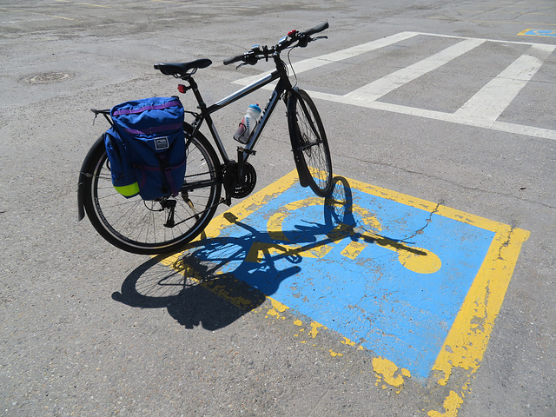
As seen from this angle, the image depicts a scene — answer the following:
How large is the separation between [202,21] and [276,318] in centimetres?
1469

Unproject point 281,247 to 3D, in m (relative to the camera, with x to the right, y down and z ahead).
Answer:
(0.03, 0.33, 3.55)

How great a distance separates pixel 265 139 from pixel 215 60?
15.7 ft

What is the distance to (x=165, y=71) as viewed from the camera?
3078 mm

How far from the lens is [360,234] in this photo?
146 inches

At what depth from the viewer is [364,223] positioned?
3.85 m

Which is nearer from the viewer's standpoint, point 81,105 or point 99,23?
point 81,105

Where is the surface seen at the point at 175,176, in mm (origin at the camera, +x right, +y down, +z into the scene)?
(-740, -230, 3012)

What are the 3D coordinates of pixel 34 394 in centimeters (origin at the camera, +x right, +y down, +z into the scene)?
(-137, 105, 233)

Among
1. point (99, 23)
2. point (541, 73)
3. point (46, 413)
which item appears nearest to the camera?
point (46, 413)

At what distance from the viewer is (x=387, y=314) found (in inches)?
112

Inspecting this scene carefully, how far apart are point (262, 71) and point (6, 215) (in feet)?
19.1

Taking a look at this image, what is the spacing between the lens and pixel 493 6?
20.3 m

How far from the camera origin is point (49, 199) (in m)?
4.21

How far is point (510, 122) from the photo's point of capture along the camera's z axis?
6.14 m

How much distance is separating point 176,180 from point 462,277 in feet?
7.49

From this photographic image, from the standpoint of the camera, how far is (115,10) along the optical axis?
18.0 metres

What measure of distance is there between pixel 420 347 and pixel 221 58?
868cm

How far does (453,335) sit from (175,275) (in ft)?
6.69

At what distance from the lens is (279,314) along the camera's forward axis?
2.86 meters

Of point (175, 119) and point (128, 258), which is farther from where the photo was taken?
point (128, 258)

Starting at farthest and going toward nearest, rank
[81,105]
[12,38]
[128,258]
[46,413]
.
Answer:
[12,38], [81,105], [128,258], [46,413]

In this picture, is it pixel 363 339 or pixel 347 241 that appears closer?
pixel 363 339
